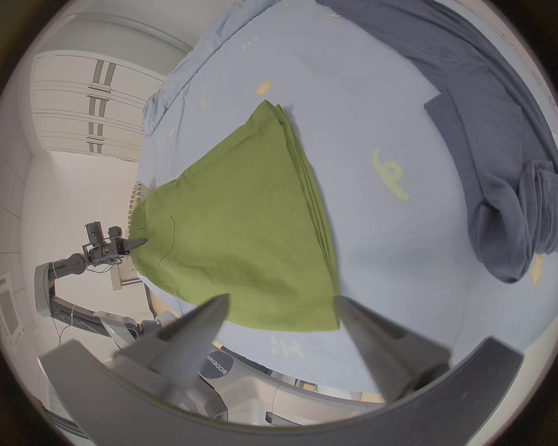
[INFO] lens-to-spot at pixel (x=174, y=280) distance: 10.3 in.
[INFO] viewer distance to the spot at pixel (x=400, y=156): 4.2 in.
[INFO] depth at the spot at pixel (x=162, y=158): 18.3 in.
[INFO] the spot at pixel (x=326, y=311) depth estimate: 5.3 in.
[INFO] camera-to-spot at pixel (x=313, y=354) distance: 5.6 in.
